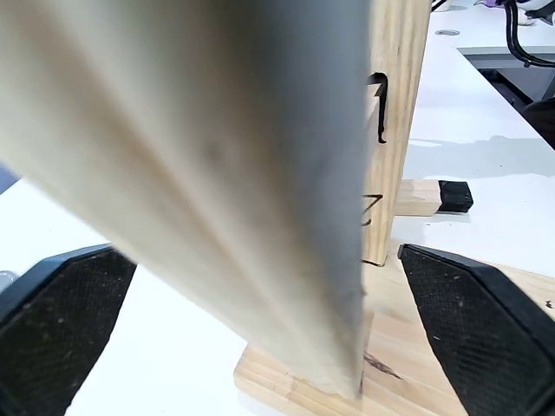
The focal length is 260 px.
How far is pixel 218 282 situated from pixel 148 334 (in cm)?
17.6

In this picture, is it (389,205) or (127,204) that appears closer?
(127,204)

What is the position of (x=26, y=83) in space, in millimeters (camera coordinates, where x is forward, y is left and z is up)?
(63, 61, 35)

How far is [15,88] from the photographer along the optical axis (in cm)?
6.4

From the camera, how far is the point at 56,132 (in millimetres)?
63

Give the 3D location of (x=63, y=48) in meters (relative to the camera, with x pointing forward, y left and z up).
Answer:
(0.062, 0.051, 0.043)

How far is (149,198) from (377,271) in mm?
177

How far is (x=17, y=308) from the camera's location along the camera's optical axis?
53 millimetres

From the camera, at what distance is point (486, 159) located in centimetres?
30.7

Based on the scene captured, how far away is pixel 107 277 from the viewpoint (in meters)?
0.072

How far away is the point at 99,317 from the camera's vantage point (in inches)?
2.86

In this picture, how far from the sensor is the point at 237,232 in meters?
0.065

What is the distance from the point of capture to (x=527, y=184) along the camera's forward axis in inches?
10.75

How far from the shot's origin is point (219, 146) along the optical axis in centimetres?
6.0

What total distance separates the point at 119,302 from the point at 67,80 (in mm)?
59

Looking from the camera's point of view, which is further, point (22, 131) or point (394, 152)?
point (394, 152)

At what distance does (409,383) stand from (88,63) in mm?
187

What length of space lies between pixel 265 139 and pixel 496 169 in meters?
0.342

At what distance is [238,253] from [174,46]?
50mm

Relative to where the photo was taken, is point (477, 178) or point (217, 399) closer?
point (217, 399)

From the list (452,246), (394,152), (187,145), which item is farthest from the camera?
(452,246)

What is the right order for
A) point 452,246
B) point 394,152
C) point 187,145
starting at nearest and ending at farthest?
point 187,145
point 394,152
point 452,246

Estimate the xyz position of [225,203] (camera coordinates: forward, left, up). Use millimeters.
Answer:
(65, 13, 6)
